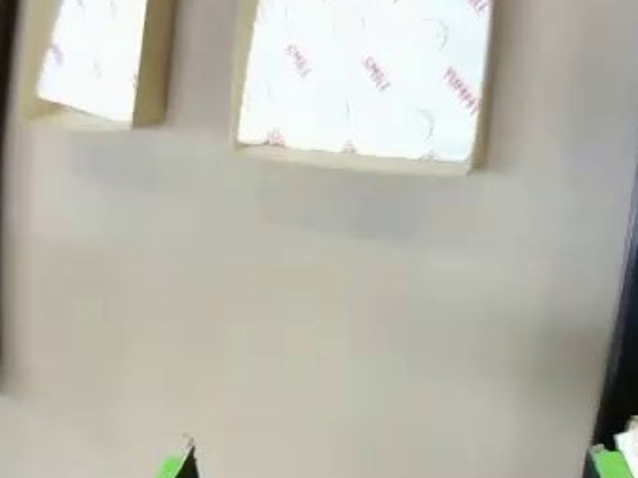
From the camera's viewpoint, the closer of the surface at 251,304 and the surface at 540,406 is the surface at 540,406.
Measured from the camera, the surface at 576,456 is 28cm away.
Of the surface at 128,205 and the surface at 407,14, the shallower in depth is the surface at 407,14.
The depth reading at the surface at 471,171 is 30cm.
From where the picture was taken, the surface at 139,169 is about 43cm away.
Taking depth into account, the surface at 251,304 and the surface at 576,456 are 19cm apart.
